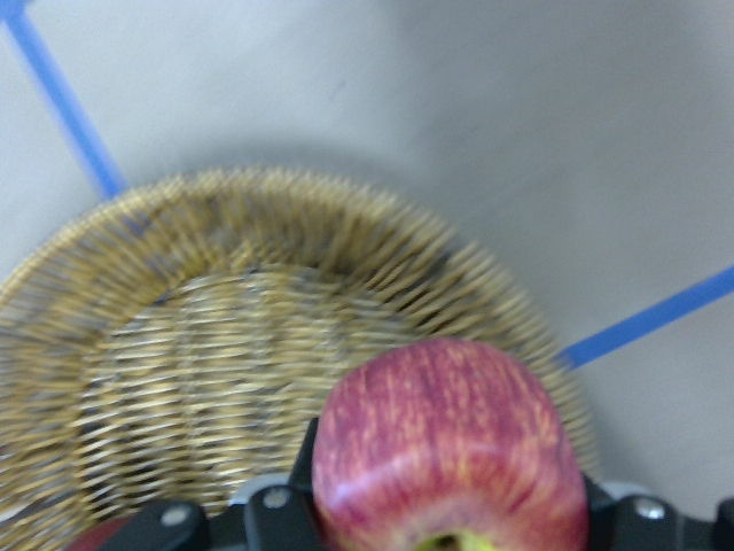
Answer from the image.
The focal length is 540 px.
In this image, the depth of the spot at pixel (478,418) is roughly 4 inches.
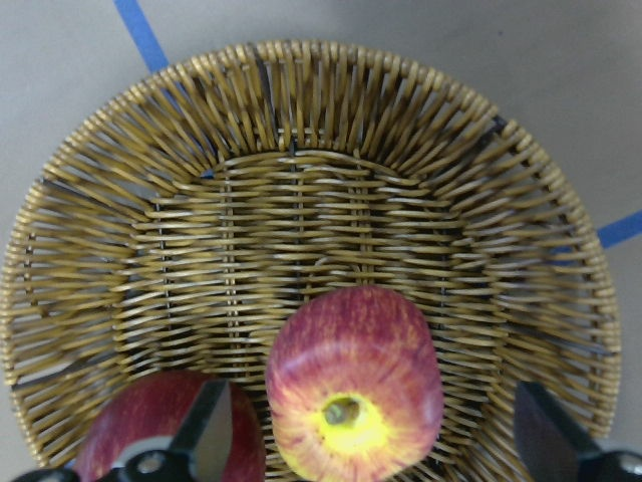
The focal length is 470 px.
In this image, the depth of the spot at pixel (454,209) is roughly 8 inches.
